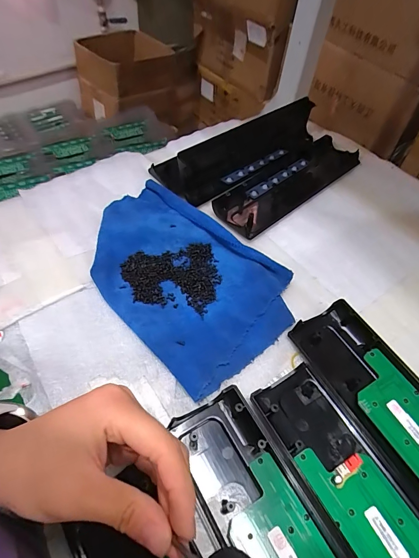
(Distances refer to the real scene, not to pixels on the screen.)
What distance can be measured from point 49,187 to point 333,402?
0.40m

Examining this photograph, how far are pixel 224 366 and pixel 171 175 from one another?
29.6cm

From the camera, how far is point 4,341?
315 mm

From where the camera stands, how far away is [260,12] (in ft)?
3.80

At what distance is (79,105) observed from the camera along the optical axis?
149.2 centimetres

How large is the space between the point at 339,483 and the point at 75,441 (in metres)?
0.19

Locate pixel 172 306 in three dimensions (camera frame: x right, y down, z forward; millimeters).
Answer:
(-37, 27, 340)

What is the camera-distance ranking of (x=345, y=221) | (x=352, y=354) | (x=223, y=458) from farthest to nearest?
(x=345, y=221) > (x=352, y=354) > (x=223, y=458)

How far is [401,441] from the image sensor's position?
0.889 ft

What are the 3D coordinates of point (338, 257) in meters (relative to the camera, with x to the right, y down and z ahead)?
(0.148, -0.025, 0.392)

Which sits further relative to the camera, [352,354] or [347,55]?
[347,55]

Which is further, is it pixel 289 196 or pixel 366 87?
pixel 366 87

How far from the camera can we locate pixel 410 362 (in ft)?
1.06

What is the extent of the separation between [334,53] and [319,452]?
1205 millimetres

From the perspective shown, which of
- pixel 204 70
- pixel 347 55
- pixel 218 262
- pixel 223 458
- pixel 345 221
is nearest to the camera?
pixel 223 458

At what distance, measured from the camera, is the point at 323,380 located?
0.996 feet

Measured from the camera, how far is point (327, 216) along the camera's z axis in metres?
0.43

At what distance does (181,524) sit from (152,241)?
0.903 ft

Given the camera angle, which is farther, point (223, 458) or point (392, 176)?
point (392, 176)

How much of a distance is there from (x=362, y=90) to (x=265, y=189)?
89.1cm

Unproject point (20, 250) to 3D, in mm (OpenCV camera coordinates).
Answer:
(-203, -30, 366)

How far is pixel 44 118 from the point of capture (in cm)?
145.1

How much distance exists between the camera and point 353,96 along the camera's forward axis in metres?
1.12
